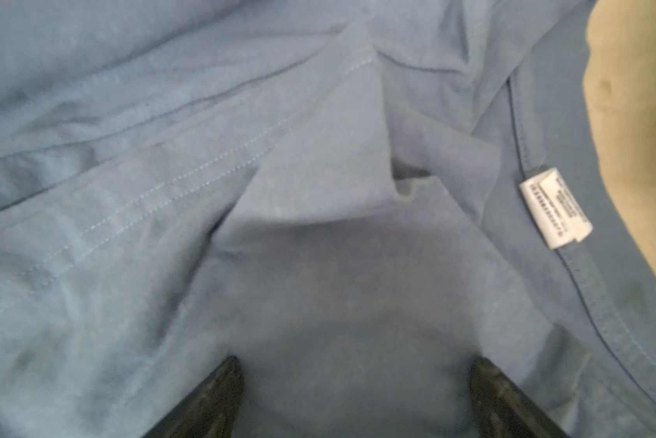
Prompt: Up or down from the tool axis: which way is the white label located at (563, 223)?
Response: Move up.

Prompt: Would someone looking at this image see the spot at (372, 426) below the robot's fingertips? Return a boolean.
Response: True.

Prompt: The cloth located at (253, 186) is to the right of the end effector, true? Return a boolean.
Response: False

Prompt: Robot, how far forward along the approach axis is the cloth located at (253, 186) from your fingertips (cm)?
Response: Around 2.7 cm forward.

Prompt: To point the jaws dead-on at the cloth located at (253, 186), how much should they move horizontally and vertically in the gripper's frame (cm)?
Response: It's 3.5 cm left and 5.9 cm up.

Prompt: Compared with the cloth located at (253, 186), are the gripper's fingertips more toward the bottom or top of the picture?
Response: The gripper's fingertips are nearer the bottom of the picture than the cloth located at (253, 186).

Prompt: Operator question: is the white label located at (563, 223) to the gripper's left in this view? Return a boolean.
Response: False

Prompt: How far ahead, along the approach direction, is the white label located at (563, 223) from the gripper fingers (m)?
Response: 0.028 m forward.

